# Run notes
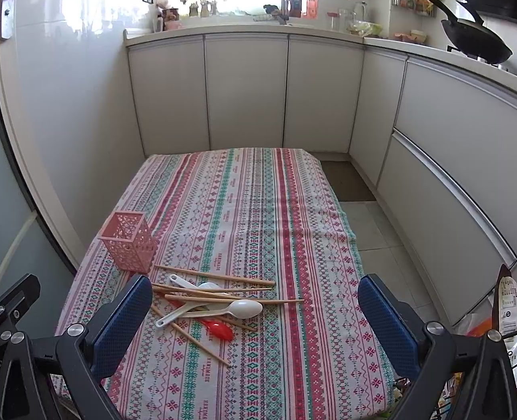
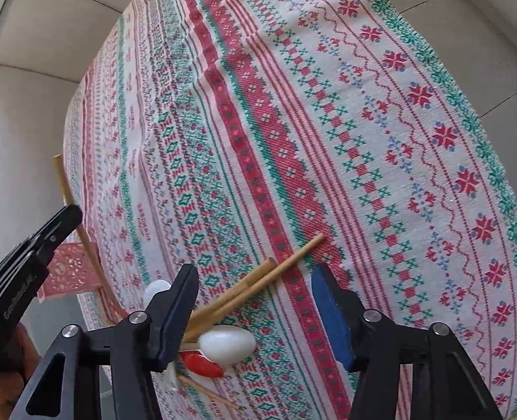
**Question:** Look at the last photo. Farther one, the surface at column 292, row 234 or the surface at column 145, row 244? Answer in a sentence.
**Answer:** The surface at column 145, row 244 is the more distant one.

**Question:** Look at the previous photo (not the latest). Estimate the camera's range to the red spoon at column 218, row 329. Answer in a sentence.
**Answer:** The depth is 362 mm.

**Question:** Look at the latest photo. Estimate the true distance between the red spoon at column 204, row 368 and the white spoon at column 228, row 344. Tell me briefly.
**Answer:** Roughly 50 mm.

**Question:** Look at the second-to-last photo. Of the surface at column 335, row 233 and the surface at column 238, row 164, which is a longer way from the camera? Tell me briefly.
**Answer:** the surface at column 238, row 164

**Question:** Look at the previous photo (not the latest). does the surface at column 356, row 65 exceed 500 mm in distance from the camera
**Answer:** yep

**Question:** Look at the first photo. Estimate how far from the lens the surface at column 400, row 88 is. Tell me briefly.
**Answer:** Roughly 785 mm from the viewpoint.

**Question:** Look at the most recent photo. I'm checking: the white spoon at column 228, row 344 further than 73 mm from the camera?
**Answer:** yep

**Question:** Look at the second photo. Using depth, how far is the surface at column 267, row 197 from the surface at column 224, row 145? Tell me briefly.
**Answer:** Best guess: 55 mm.

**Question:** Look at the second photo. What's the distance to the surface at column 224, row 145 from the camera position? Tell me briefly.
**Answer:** Roughly 186 mm.

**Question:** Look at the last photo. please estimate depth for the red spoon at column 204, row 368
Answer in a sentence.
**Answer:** The depth is 186 mm.

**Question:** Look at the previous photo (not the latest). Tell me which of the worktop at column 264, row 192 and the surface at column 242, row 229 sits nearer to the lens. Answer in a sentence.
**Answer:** It's the surface at column 242, row 229.

